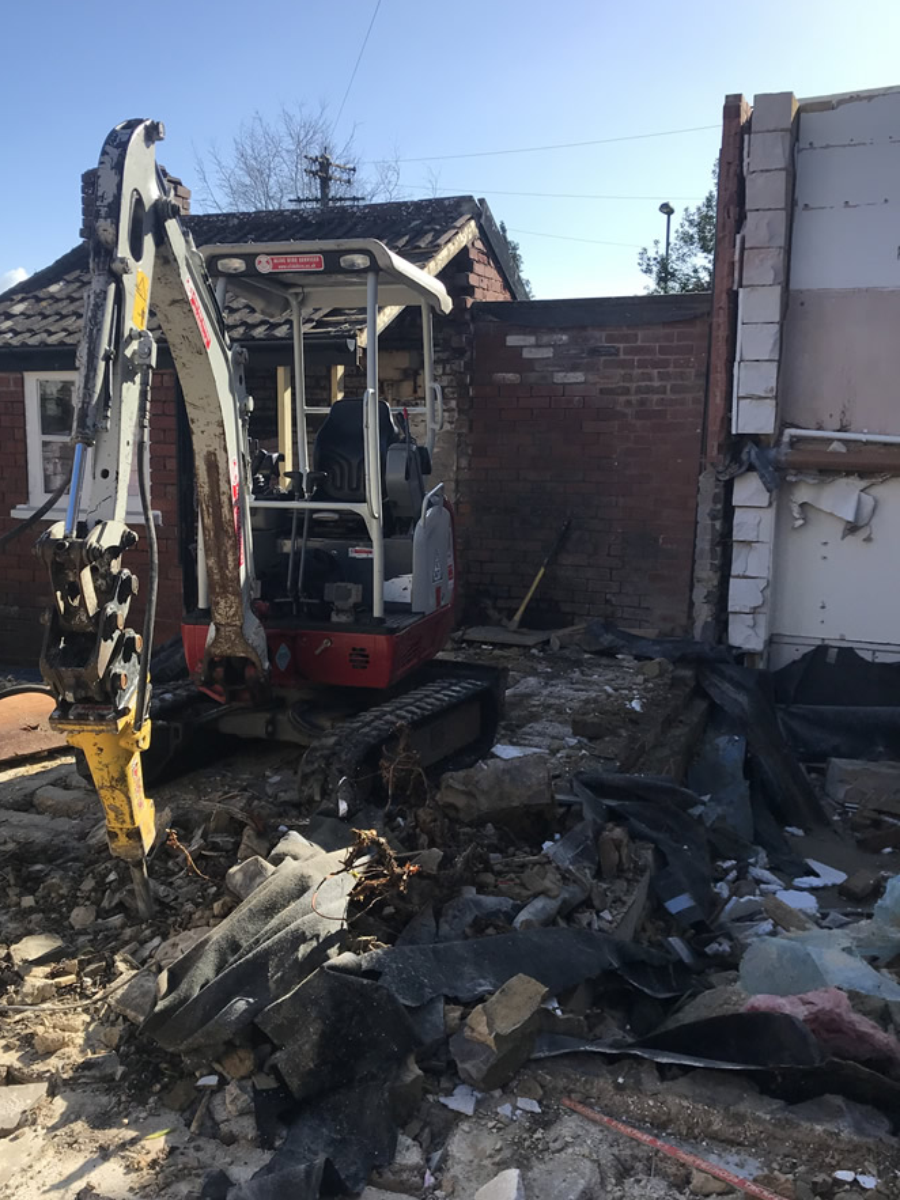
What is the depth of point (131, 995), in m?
3.902
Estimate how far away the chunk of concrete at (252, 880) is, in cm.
440.6
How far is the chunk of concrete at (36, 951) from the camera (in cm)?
448.8
